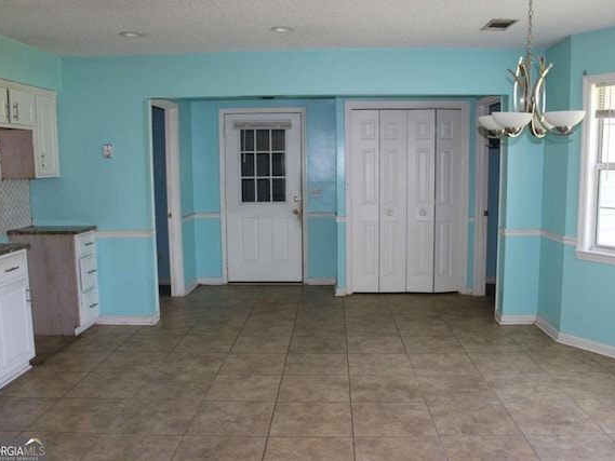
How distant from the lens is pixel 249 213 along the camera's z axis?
6612mm

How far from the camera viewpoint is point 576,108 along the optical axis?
419 centimetres

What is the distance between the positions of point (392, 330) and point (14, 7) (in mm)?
3631

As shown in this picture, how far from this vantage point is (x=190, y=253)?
6.48m

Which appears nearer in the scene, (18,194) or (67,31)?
(67,31)

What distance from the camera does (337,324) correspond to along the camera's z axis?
5.06 metres

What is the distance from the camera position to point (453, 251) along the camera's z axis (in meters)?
6.02

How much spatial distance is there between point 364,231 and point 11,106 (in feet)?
11.3

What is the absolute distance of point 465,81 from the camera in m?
4.71

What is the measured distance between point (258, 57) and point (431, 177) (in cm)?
226

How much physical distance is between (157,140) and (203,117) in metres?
0.59

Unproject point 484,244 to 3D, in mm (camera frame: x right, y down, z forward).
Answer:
(1893, 150, 5965)

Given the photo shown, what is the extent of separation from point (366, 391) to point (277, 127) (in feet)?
12.1

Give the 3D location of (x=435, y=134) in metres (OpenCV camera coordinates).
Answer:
(1.33, -1.01, 5.86)

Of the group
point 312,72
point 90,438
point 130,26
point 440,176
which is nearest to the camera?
point 90,438

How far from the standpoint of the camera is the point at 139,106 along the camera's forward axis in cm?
495

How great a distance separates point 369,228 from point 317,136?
126 cm

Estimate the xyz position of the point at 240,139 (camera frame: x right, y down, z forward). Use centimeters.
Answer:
(-77, -105, 652)

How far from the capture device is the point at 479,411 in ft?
10.7

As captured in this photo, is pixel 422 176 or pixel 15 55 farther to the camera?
pixel 422 176

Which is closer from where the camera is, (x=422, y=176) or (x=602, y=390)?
(x=602, y=390)

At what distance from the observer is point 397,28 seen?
4015mm

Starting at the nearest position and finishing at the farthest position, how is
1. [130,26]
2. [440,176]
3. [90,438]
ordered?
[90,438], [130,26], [440,176]
